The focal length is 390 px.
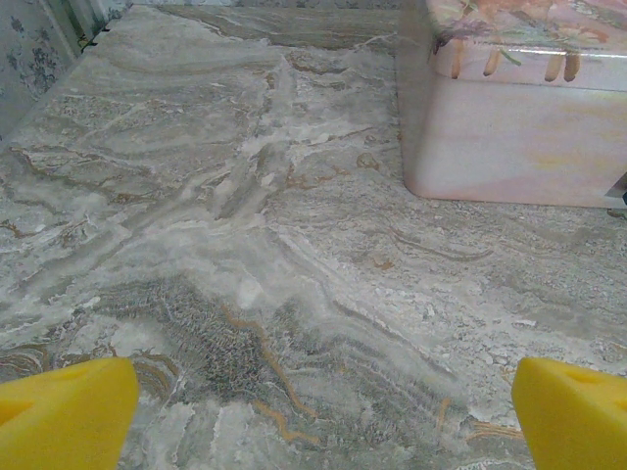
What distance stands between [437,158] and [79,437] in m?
0.176

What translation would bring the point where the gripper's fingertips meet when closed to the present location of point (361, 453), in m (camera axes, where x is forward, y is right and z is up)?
(0.045, 0.014, -0.044)

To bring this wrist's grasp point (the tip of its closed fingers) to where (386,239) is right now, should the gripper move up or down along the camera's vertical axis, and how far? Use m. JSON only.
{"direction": "up", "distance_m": 0.033}

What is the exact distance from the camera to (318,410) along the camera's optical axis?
14.7cm

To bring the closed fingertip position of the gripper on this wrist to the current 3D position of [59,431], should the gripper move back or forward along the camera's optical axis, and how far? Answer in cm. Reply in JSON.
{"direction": "back", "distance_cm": 2.4}

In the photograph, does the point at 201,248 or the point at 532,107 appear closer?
the point at 532,107

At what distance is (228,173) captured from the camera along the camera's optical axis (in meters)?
0.230

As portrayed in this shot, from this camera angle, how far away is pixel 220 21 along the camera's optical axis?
35.9 centimetres

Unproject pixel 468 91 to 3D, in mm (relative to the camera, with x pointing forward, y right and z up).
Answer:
(159, 63, 60)

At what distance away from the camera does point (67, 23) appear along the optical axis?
0.387 metres

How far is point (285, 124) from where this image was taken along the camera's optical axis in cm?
25.8

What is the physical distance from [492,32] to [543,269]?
111 mm

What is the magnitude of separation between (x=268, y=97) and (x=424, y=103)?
0.457 feet

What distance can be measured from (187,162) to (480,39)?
17.2 centimetres

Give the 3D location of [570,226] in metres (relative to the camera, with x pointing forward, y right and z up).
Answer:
(0.201, 0.133, 0.005)

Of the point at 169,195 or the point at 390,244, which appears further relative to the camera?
the point at 169,195

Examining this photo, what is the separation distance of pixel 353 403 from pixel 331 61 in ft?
0.859

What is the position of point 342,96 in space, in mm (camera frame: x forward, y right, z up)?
(278, 17, 101)

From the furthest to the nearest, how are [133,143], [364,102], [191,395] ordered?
[364,102]
[133,143]
[191,395]

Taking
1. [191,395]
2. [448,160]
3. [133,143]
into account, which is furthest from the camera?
[133,143]

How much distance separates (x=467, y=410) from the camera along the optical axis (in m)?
0.147

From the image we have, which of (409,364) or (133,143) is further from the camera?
(133,143)

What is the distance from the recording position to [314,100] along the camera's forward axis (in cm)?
27.5

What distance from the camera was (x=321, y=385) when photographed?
153mm

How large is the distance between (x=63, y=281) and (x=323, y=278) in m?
0.126

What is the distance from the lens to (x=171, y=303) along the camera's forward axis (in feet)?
0.581

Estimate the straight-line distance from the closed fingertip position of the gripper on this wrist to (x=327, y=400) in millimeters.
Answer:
64
